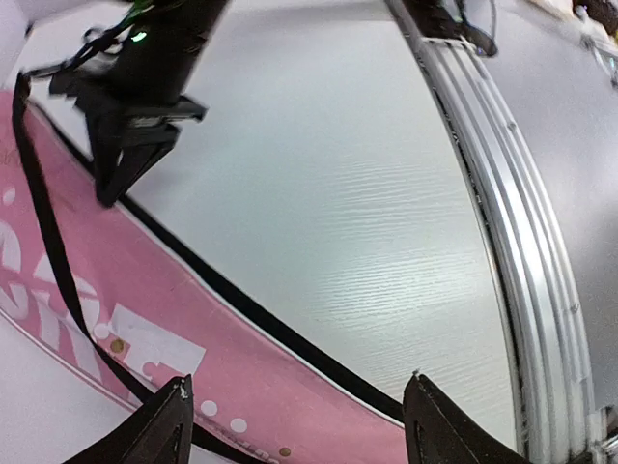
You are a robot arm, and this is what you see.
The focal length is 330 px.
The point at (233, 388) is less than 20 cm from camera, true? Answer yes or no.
no

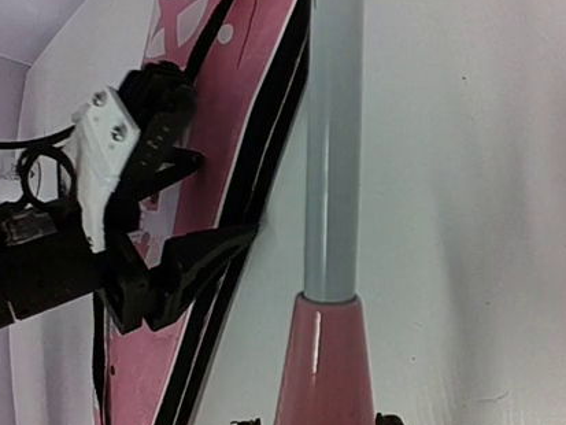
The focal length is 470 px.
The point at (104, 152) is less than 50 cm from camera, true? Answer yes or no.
yes

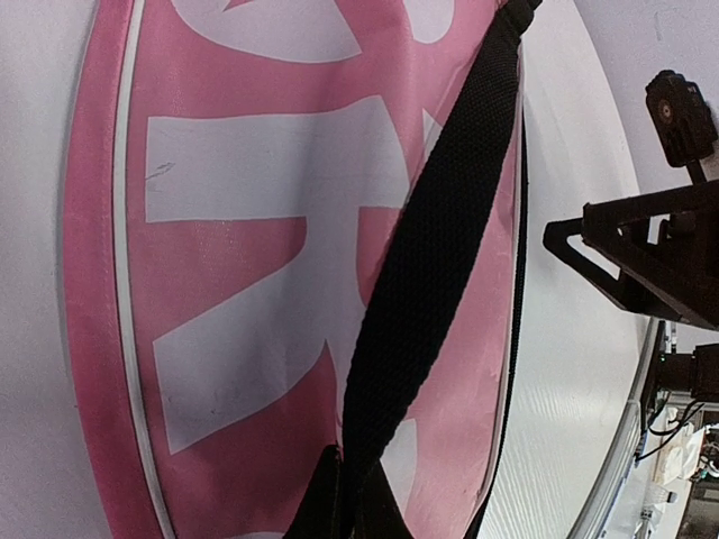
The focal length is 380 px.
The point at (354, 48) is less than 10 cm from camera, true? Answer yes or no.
no

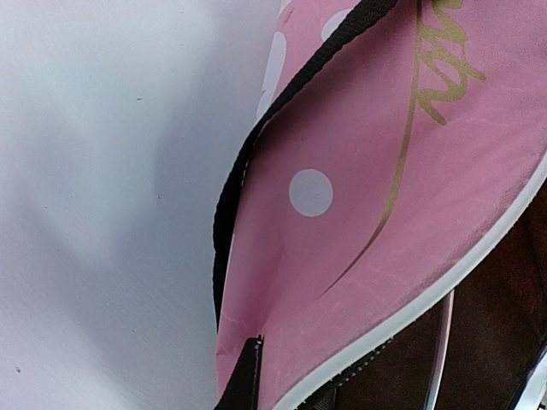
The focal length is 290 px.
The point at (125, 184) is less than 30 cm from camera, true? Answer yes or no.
yes

